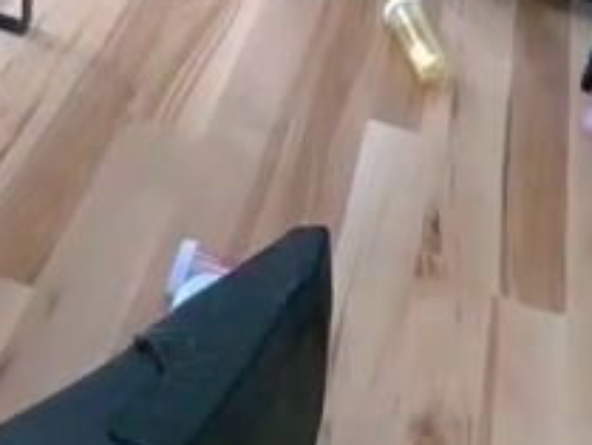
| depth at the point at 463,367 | 18.4 inches. |
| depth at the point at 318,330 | 3.8 inches. |
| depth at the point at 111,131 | 20.1 inches. |
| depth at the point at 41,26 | 21.6 inches. |
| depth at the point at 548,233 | 20.9 inches. |
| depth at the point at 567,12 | 26.2 inches. |
